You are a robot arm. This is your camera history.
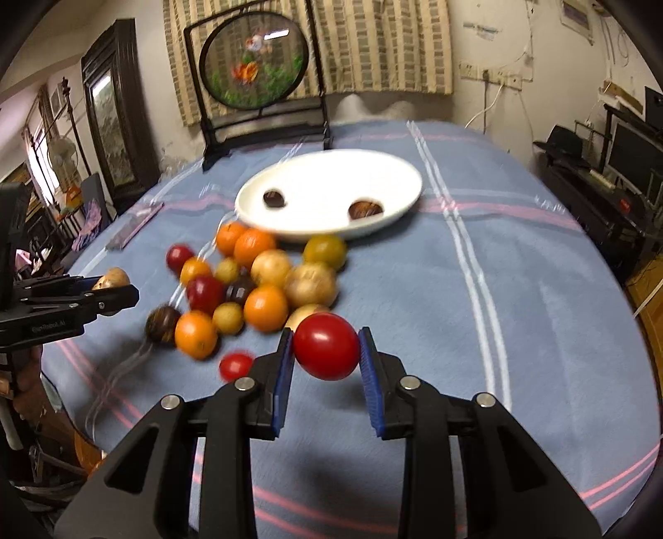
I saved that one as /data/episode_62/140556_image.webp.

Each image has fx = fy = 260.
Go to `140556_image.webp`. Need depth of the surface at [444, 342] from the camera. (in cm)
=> 17.0
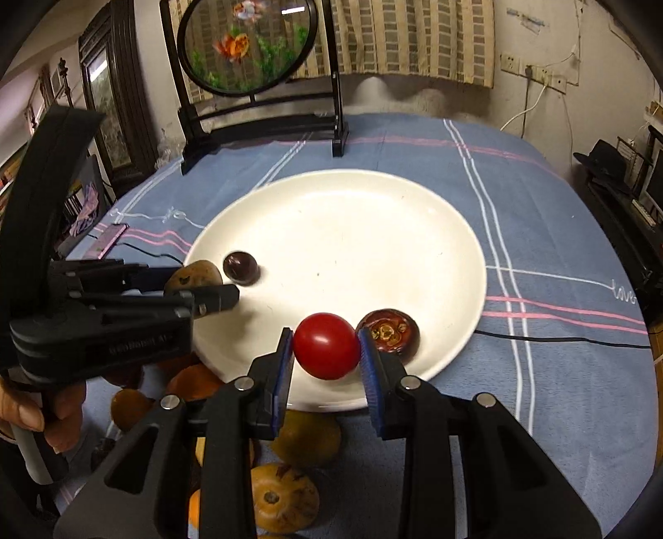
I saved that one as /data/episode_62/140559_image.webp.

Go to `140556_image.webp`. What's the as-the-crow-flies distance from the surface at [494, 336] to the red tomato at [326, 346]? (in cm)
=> 14.2
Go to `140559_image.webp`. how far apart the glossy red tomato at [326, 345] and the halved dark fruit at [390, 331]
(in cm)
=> 5.8
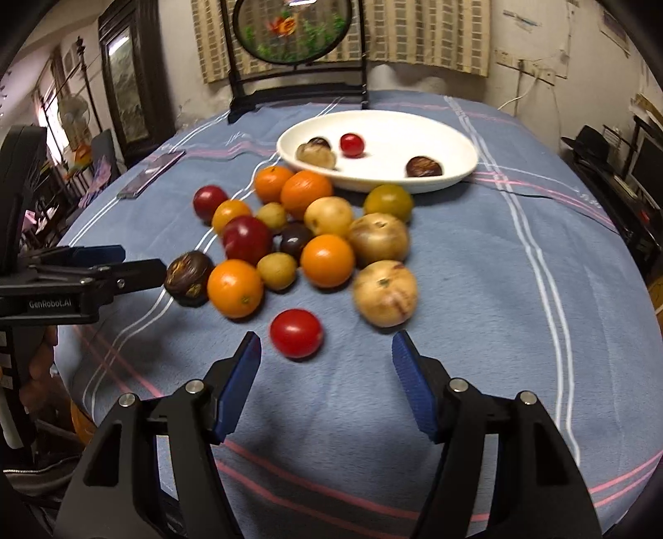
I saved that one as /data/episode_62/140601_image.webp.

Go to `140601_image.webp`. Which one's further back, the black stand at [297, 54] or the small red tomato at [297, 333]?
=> black stand
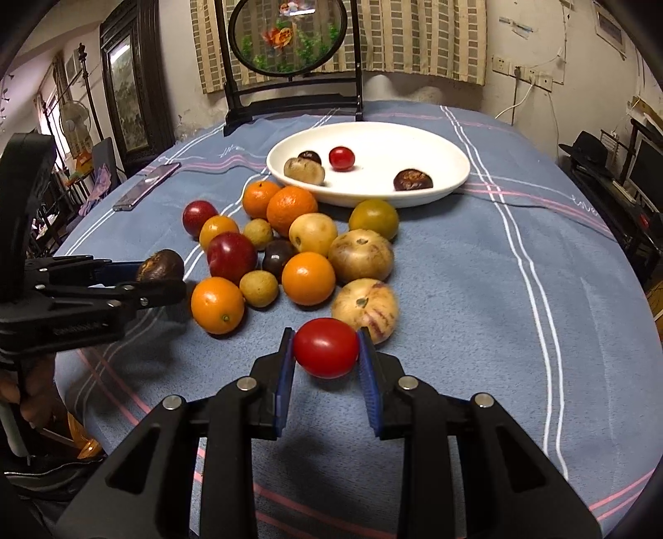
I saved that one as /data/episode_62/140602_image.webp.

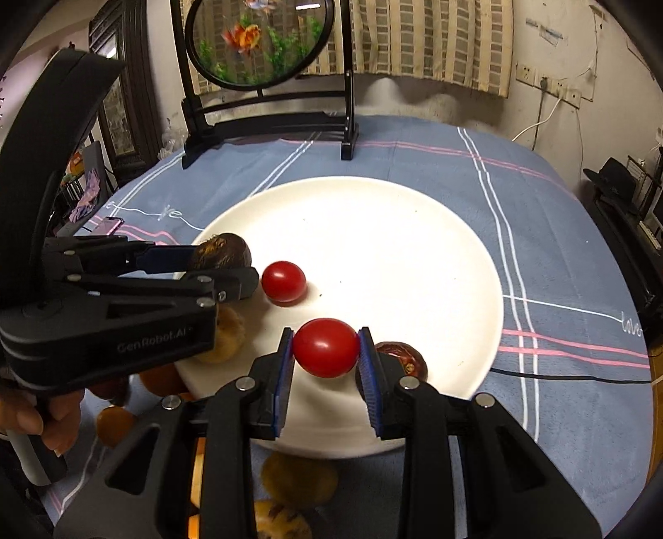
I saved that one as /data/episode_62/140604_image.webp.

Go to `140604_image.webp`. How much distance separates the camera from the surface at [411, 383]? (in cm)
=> 7.4
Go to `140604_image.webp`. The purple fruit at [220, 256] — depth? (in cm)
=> 14.8
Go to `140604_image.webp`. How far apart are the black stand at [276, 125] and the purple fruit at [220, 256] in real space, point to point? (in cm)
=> 39.0
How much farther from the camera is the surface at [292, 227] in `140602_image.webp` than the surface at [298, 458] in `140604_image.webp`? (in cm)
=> 9.9
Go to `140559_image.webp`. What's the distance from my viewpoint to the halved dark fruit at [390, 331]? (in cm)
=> 14.8
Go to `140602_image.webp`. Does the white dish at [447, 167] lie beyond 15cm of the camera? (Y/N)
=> Y
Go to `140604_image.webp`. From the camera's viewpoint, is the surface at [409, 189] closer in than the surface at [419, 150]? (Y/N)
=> Y
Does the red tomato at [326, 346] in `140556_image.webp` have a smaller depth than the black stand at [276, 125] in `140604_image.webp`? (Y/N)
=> Y
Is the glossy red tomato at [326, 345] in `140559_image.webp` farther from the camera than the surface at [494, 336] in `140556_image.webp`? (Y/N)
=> N
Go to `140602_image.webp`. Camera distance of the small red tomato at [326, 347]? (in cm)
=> 10.3
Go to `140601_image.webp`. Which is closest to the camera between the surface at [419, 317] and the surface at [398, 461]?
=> surface at [398, 461]
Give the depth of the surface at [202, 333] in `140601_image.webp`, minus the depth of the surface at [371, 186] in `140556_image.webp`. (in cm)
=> -20.0
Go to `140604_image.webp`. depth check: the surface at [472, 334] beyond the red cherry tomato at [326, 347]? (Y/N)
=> Y
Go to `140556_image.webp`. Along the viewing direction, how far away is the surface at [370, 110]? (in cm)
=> 104.6
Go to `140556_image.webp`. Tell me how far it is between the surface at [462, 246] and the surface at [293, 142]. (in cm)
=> 57.1
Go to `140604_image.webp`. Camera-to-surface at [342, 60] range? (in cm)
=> 67.7
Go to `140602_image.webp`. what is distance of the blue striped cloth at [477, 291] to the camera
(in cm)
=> 16.6
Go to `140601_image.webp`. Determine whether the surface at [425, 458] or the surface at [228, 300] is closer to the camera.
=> surface at [425, 458]
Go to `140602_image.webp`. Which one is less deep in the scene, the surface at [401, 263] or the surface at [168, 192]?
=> surface at [401, 263]
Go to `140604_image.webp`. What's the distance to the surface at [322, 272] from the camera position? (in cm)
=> 21.3
